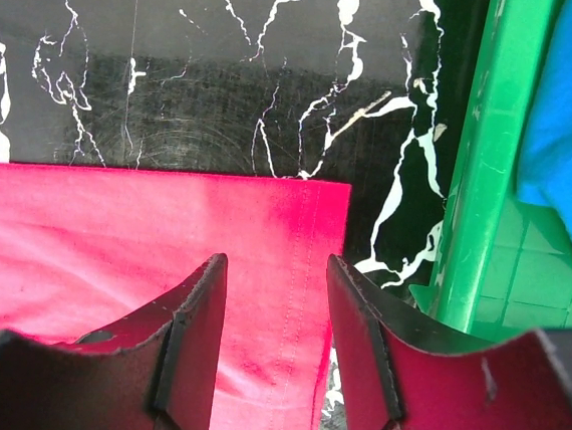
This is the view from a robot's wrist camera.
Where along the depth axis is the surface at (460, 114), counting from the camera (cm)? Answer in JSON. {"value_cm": 17}
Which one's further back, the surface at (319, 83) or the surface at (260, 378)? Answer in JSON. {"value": "surface at (260, 378)"}
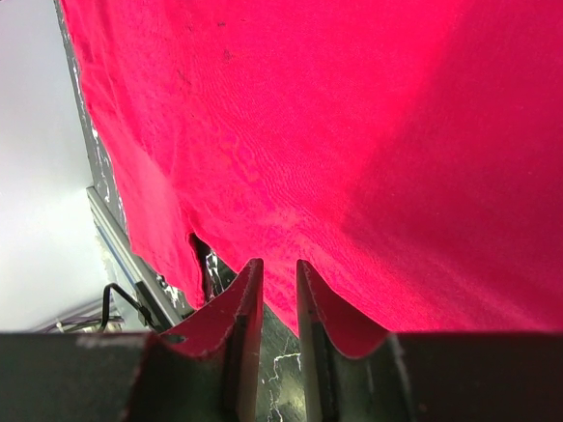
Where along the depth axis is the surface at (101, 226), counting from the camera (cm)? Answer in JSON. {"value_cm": 62}
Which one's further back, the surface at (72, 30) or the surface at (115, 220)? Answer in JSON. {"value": "surface at (115, 220)"}
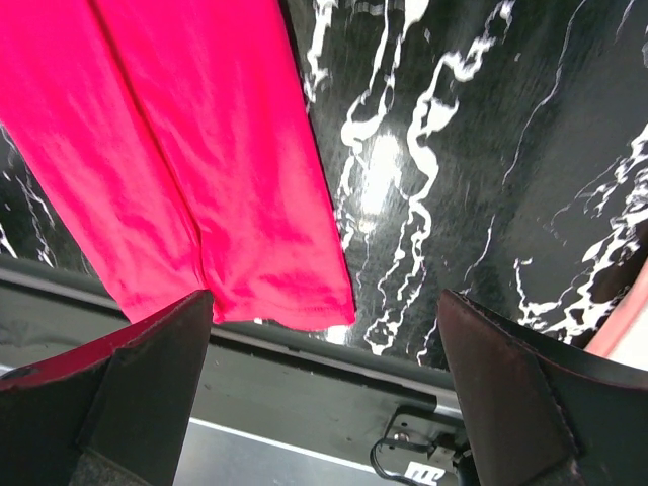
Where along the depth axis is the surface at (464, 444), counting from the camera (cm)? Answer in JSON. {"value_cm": 36}
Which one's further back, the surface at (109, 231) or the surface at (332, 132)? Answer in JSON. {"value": "surface at (109, 231)"}
